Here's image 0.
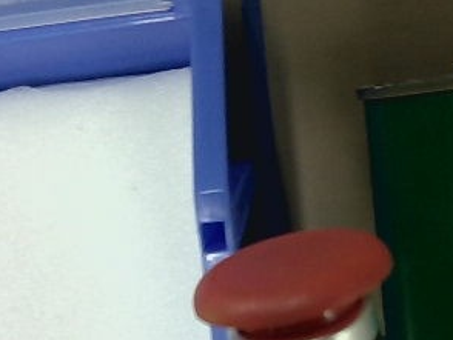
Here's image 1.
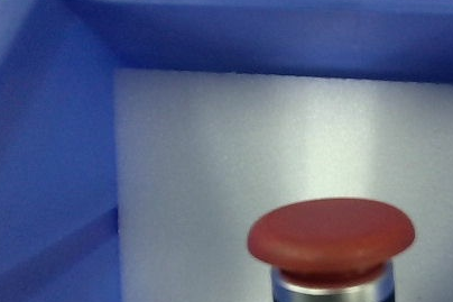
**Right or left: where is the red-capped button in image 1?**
right

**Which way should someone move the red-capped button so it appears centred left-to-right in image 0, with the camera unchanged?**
left

